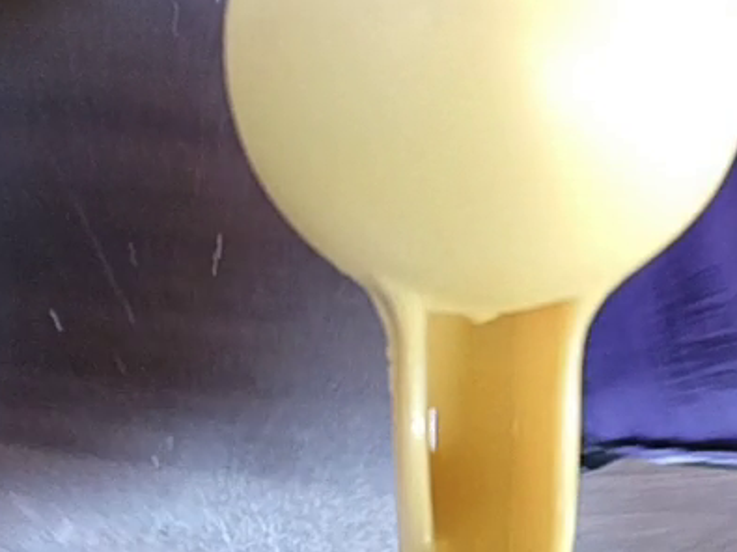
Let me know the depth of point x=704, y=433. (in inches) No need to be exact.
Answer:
Roughly 6 inches.
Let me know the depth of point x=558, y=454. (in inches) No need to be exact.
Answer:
Roughly 3 inches.
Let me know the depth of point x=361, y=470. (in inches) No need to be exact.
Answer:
Roughly 9 inches.
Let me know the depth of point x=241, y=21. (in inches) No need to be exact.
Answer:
Roughly 3 inches.
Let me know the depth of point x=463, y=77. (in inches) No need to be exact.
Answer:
Roughly 2 inches.
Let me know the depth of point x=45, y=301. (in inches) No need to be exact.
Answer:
Roughly 7 inches.
